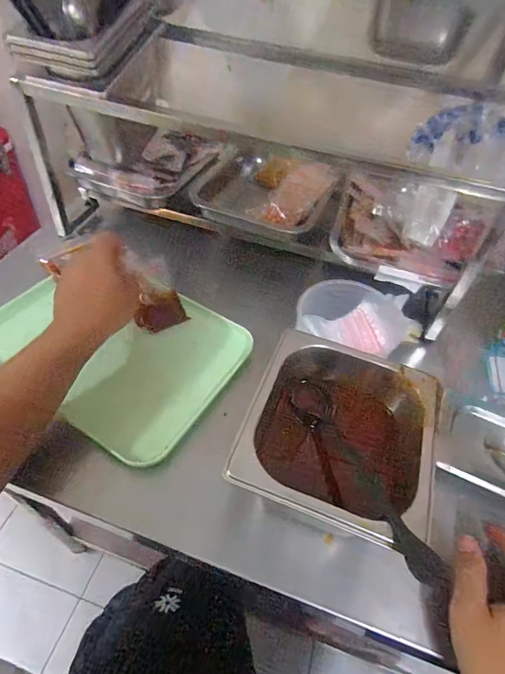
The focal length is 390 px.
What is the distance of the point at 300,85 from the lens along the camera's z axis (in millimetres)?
697

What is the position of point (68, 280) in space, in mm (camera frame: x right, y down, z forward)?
(-192, -59, 406)

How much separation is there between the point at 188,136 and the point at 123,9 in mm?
244

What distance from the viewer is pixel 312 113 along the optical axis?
28.62 inches

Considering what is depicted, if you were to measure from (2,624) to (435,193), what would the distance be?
129.8 centimetres

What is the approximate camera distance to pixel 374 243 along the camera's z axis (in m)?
0.540

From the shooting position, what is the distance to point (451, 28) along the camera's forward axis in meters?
0.473

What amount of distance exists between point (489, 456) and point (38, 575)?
3.661 ft

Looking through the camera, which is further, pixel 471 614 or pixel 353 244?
pixel 353 244

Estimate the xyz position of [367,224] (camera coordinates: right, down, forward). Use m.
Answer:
(0.166, -0.162, 0.562)

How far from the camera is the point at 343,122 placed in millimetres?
719

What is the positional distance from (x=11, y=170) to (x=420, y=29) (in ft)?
2.632

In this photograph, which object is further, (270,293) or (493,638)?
(270,293)

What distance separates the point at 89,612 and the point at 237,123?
3.938 feet

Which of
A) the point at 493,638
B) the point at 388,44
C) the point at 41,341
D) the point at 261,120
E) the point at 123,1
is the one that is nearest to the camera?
the point at 493,638

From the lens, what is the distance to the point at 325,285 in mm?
471

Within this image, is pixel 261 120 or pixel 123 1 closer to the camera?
pixel 123 1

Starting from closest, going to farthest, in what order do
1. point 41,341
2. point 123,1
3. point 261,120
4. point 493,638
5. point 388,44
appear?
point 493,638 < point 41,341 < point 123,1 < point 388,44 < point 261,120

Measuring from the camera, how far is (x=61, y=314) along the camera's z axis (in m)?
0.400

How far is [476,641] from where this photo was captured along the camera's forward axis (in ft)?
0.960

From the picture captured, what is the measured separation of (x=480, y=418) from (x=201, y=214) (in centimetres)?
45.4

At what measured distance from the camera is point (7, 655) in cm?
90.8

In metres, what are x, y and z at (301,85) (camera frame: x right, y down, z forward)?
(0.089, -0.450, 0.695)
